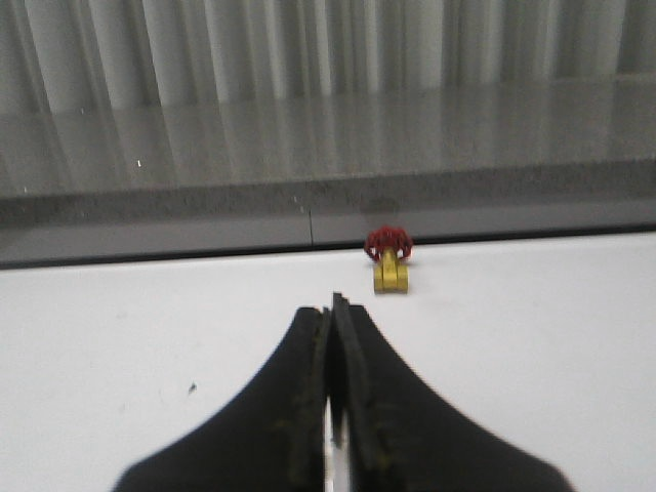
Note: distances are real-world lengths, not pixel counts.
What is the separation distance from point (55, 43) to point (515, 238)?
989 millimetres

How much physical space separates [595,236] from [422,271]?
21.1cm

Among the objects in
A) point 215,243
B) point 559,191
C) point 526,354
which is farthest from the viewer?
point 215,243

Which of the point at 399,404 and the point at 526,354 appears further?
the point at 526,354

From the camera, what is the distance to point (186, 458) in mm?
61

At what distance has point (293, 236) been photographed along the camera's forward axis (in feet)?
1.948

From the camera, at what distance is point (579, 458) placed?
307 mm

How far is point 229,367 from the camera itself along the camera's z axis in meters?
0.415

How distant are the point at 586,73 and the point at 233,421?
1.182 meters

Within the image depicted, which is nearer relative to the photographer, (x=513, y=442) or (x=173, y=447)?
(x=173, y=447)

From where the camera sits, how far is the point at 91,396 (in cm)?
39.5

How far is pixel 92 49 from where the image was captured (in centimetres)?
107.4

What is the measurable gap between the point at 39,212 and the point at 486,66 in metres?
0.859

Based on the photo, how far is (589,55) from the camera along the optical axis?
104.5 cm

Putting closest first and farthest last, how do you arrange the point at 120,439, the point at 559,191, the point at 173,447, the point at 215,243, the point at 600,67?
the point at 173,447, the point at 120,439, the point at 559,191, the point at 215,243, the point at 600,67

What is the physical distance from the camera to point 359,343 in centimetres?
10.1

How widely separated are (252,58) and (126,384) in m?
0.812

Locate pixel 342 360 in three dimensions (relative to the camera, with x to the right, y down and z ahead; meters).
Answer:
(0.003, 0.028, 0.102)

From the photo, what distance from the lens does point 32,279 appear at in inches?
23.18

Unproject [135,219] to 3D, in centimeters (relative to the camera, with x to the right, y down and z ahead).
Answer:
(-22.5, -0.4, 58.8)

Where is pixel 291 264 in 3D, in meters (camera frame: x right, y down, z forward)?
(-0.043, 0.048, 0.573)

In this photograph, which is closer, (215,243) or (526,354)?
(526,354)

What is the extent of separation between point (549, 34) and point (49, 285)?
0.987m
